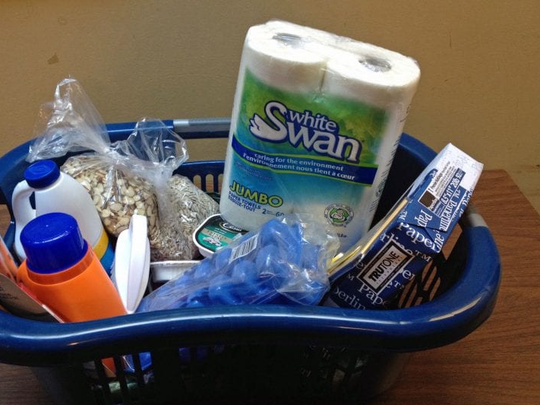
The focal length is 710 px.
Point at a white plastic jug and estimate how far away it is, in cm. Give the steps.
Position in the image: (58, 200)
Opposite edges: (21, 181), (113, 250)
Apparent span = sqrt((113 - 21)^2 + (250 - 181)^2) = 115 px
Real span ≈ 14.3 cm
Distance from the camera = focal length * real span / apparent span = 710 * 14.3 / 115 = 88.3 cm
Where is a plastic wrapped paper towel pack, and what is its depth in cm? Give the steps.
Position in the image: (314, 126)
Opposite edges: (257, 226), (345, 39)
Apparent span = sqrt((345 - 257)^2 + (226 - 39)^2) = 207 px
Real span ≈ 25.2 cm
Distance from the camera = focal length * real span / apparent span = 710 * 25.2 / 207 = 86.4 cm
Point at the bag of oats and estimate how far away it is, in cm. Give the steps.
Position in the image: (125, 172)
Opposite edges: (46, 104), (197, 250)
Apparent span = sqrt((197 - 46)^2 + (250 - 104)^2) = 210 px
Real span ≈ 29.2 cm
Distance from the camera = focal length * real span / apparent span = 710 * 29.2 / 210 = 98.7 cm
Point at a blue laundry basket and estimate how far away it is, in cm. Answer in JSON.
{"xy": [233, 331], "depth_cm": 70.6}
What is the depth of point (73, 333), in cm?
68.3
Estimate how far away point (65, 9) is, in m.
1.143
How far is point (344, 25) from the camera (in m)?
1.200
